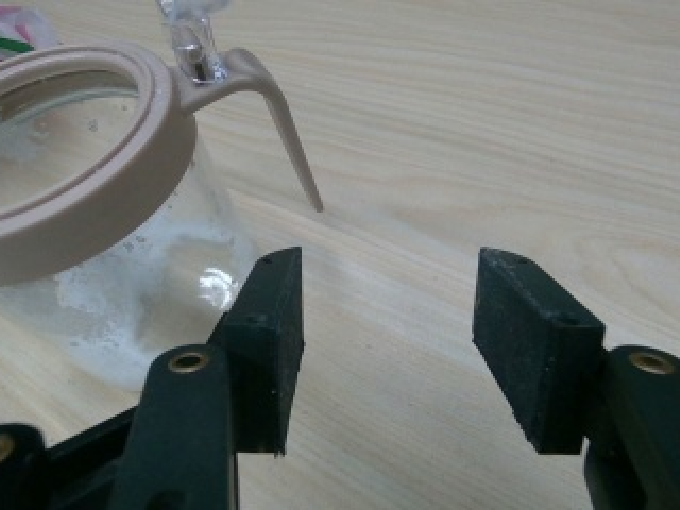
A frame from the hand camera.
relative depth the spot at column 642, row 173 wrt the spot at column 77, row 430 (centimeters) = 3.2
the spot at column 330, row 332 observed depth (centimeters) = 17.5
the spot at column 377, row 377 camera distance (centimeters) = 16.2
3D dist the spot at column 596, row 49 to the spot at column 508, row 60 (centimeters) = 4.8
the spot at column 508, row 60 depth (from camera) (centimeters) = 26.0
